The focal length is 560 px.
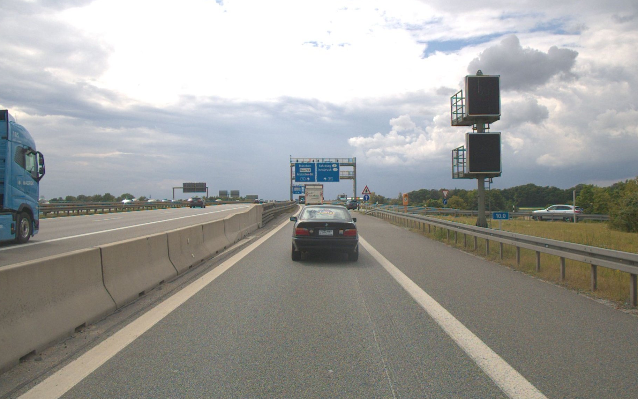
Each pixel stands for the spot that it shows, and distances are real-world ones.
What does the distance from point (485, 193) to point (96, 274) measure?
2016cm

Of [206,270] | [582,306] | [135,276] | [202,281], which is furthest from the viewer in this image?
[206,270]

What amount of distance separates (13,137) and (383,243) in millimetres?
12505

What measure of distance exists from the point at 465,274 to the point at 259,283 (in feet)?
14.5

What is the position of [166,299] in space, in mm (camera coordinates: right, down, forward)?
(-2316, 1448, 8620)

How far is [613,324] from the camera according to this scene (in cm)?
712

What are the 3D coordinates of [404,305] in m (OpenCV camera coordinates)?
(1.23, 1.47, 8.14)

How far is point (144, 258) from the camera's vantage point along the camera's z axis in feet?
31.1

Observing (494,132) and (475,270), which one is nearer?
(475,270)

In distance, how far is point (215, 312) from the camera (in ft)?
24.9

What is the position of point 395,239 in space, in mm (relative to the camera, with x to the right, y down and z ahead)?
(2987, 1480, 21867)

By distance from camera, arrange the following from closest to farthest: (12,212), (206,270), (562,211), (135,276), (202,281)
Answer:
(135,276), (202,281), (206,270), (12,212), (562,211)

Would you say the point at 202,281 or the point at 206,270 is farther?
the point at 206,270

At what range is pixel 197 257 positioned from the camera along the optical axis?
1303 cm

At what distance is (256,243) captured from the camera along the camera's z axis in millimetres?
19394

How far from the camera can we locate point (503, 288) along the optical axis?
394 inches

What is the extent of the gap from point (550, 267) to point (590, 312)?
5.47 m

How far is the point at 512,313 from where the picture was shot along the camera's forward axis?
7671mm

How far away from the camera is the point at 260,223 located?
28.9 m

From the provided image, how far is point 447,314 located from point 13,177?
14967 mm

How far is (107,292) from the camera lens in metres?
7.62

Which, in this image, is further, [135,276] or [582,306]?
[135,276]

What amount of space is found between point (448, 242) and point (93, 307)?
16.2 m
